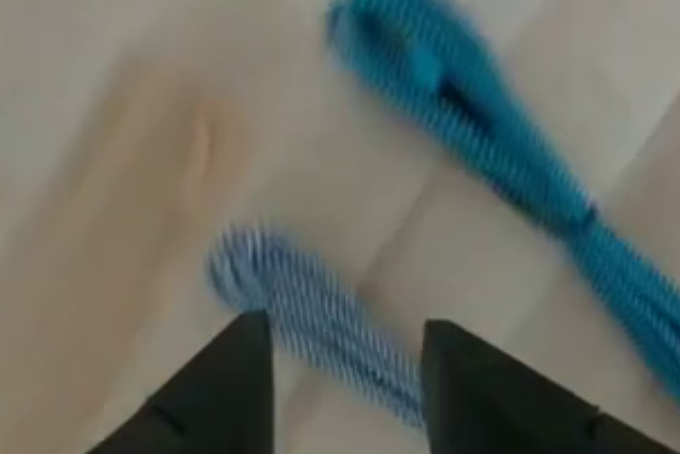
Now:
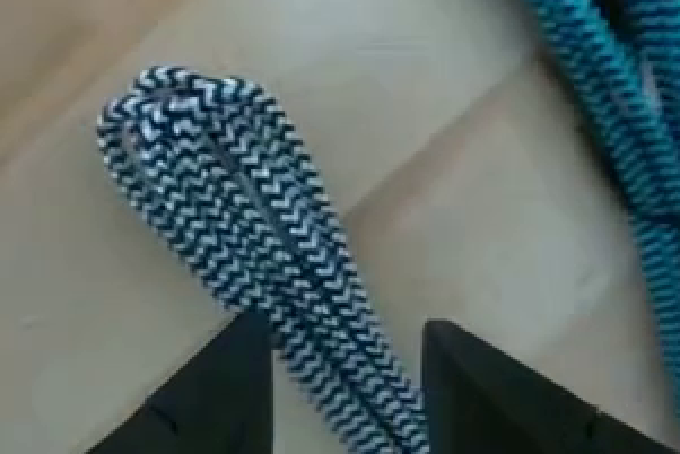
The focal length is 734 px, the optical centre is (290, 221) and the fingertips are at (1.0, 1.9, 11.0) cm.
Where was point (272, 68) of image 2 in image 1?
[285, 214]
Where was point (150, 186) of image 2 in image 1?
[234, 300]
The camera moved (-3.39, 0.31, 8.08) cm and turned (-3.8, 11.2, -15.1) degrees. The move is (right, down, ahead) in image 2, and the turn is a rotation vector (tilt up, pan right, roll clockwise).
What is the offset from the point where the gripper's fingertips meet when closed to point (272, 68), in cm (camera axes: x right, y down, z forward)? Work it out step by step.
Same point in image 1: (285, 214)
Lens distortion: small
Corrected for the turn = (285, 214) rotated by (3.8, -11.2, 15.1) degrees = (149, 145)
Shift in x = 149 − 272 = -123 px
Pixels from centre = 149 − 290 = -141 px
Depth = (focal length × move right − pixels from centre × move ahead) ÷ shift = (734 × (-3.39) − (-141) × 8.08) ÷ (-123) = (-2488.26 − (-1139.28)) ÷ (-123) = -1348.98 ÷ (-123) = 11.0 cm
Right of the camera = (x − centre x) × depth ÷ focal length = (272 − 290) × 11.0 ÷ 734 = -0.3 cm
Down from the camera = (y − centre y) × depth ÷ focal length = (68 − 221) × 11.0 ÷ 734 = -2.3 cm
From the fingertips = (right, down, depth) − fingertips = (-0.3, -2.3, 11.0) − (1.0, 1.9, 11.0) = (-1.3, -4.2, 0.0) cm
Between the fingers? no
